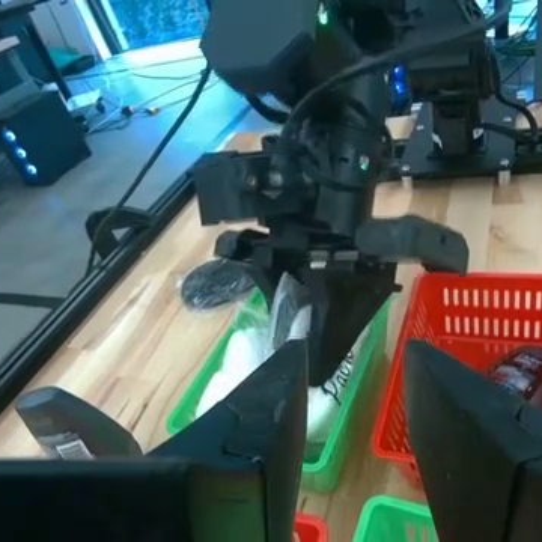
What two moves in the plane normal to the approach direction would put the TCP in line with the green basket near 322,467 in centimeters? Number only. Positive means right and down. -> [-0.8, 13.4]
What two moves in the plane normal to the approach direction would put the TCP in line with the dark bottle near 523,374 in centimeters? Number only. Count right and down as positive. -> [11.6, 10.4]
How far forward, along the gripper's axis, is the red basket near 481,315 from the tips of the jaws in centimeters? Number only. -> 23.5
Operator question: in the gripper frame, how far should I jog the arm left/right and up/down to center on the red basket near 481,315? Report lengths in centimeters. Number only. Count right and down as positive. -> [11.0, 9.6]
